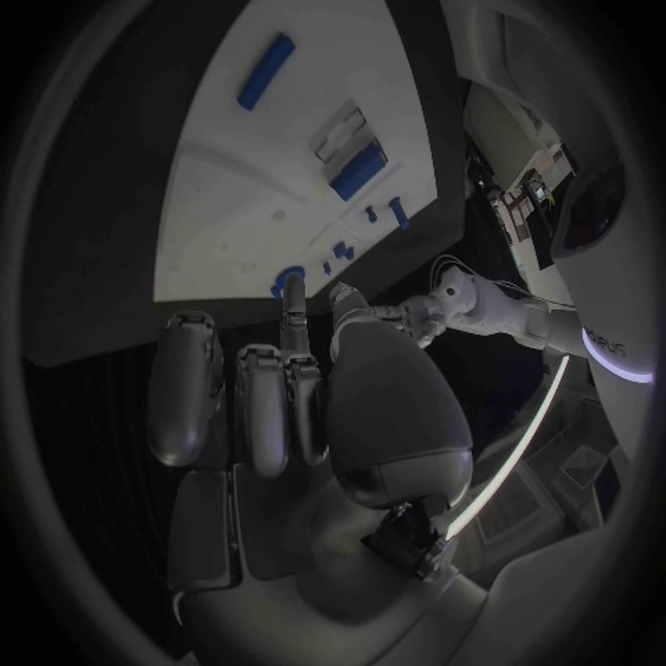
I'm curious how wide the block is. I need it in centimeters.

2.5 cm, roughly.

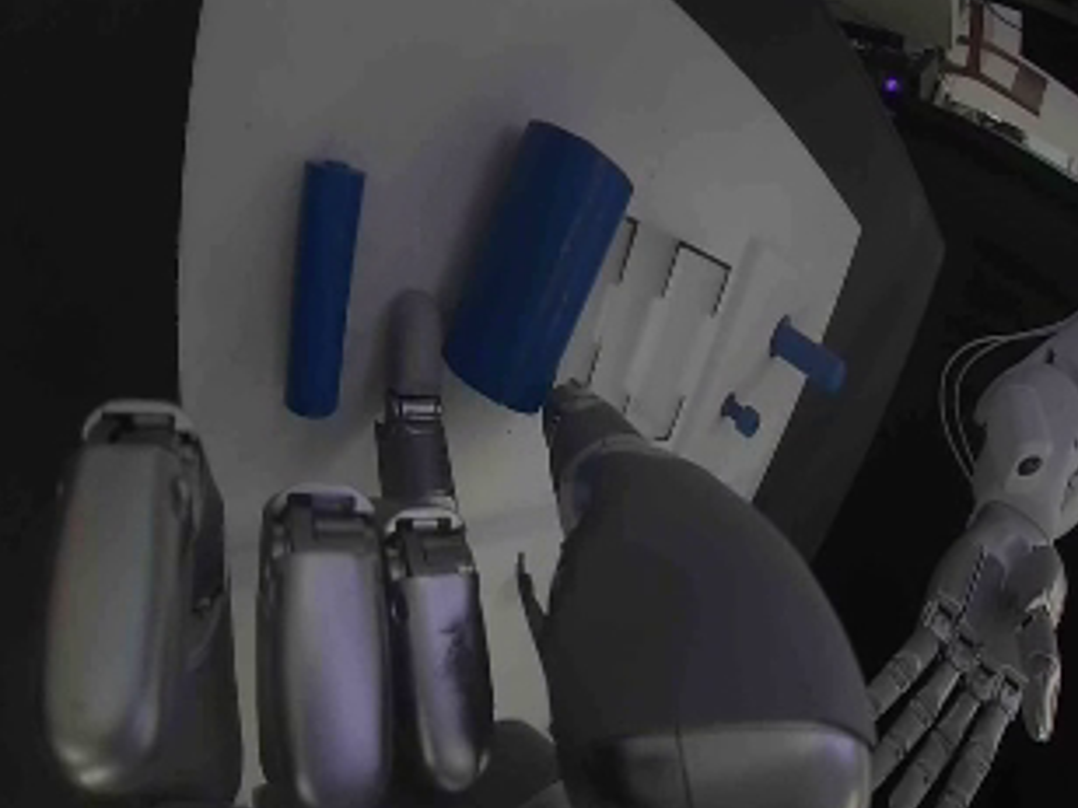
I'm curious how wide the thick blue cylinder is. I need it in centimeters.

3.2 cm, roughly.

